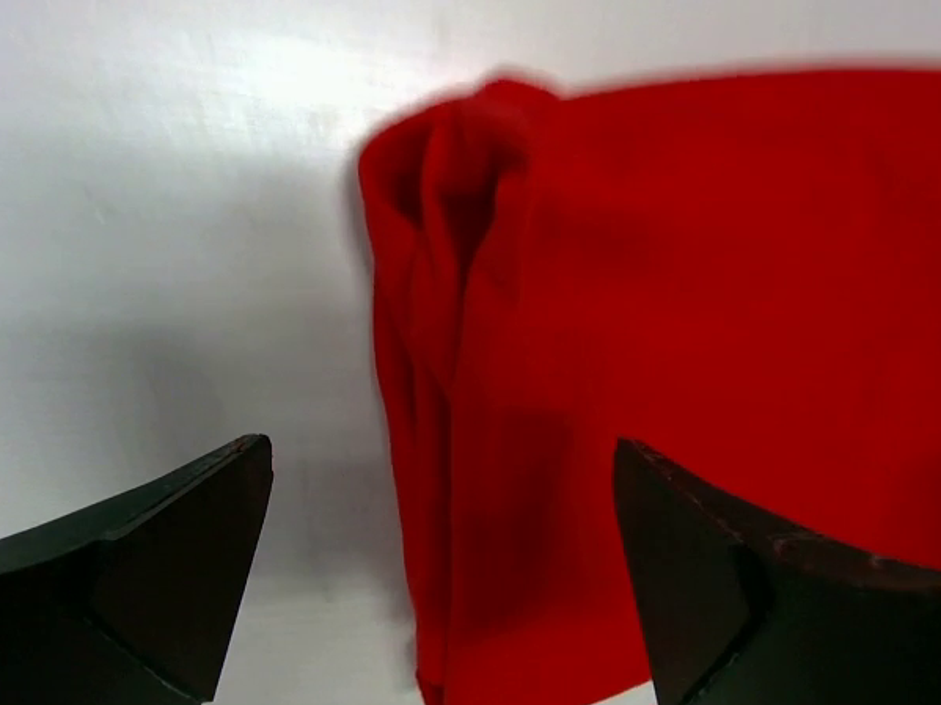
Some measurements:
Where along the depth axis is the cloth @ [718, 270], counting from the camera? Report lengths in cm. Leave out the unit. 19
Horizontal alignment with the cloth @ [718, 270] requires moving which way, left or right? right
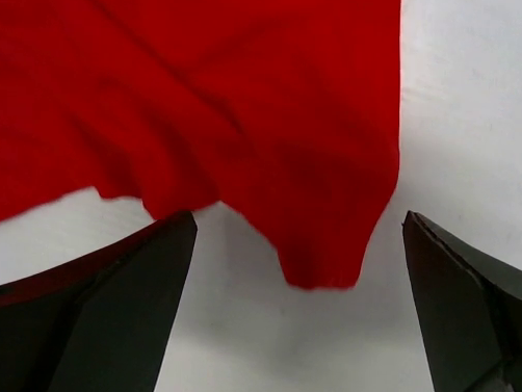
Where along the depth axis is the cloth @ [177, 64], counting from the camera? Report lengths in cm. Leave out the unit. 17
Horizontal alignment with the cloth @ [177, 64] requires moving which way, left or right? left
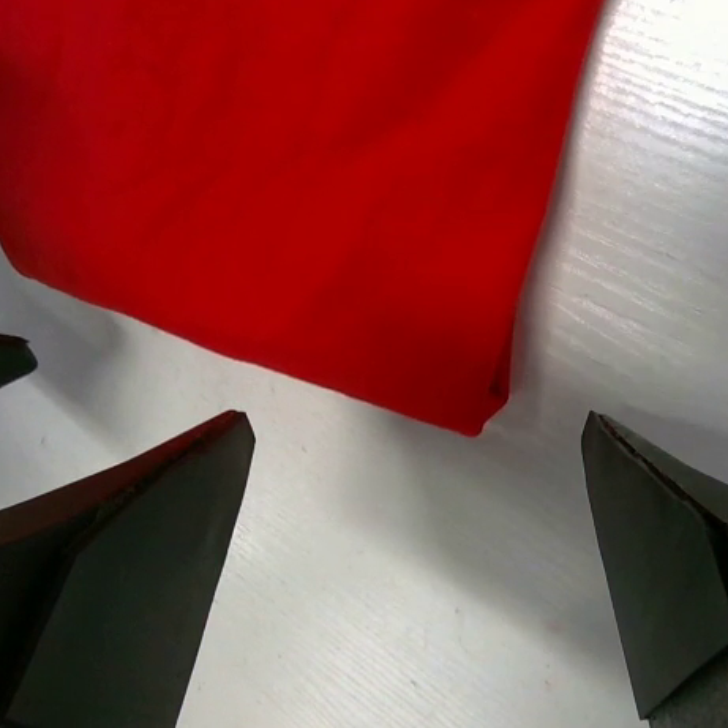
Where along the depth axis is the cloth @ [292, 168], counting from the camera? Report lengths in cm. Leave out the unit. 18
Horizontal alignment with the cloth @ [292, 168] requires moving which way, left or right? left
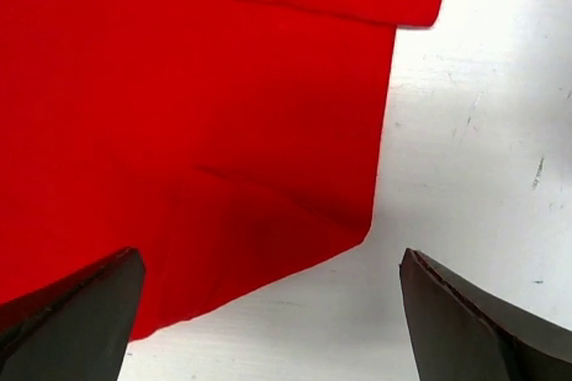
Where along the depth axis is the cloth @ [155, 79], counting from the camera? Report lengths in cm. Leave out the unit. 22
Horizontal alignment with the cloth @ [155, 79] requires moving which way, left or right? left
